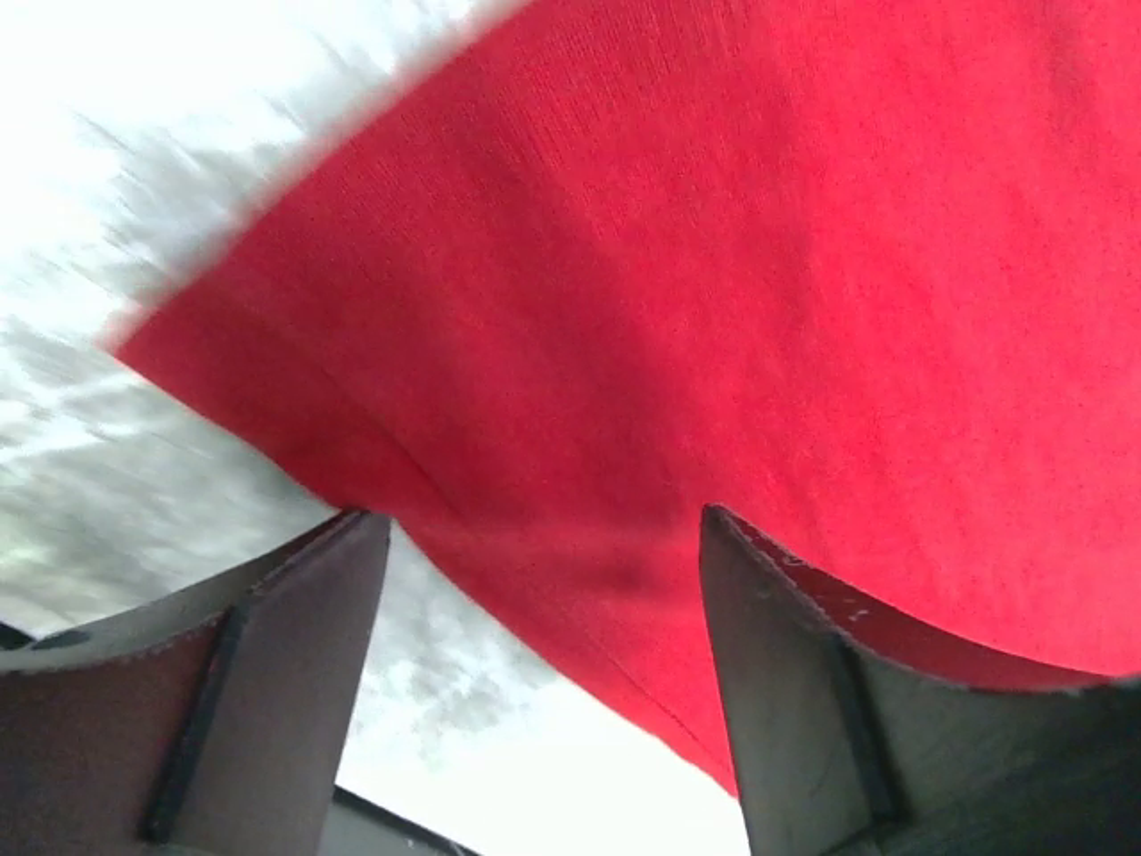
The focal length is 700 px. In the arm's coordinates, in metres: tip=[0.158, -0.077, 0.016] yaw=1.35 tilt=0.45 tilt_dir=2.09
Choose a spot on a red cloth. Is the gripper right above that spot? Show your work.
Red cloth: at (790, 263)
Where the gripper would land: (526, 485)
Gap right in the picture ≈ 0.058 m
Gap up in the picture ≈ 0.046 m
Picture right, in the arm's axes = (cos(yaw), sin(yaw)) = (cos(1.35), sin(1.35)) = (0.219, 0.976)
Picture up, in the arm's axes = (-sin(yaw), cos(yaw)) = (-0.976, 0.219)
Move = gap right × picture right + gap up × picture up = 0.058 × (0.219, 0.976) + 0.046 × (-0.976, 0.219) = (-0.032, 0.067) m
Target = tip + move = (0.158, -0.077) + (-0.032, 0.067) = (0.126, -0.010) m
Distance to move = √((-0.032)² + 0.067²) = 0.074 m
Lined up (within 0.02 m)? 0.074 ≥ 0.02, so no
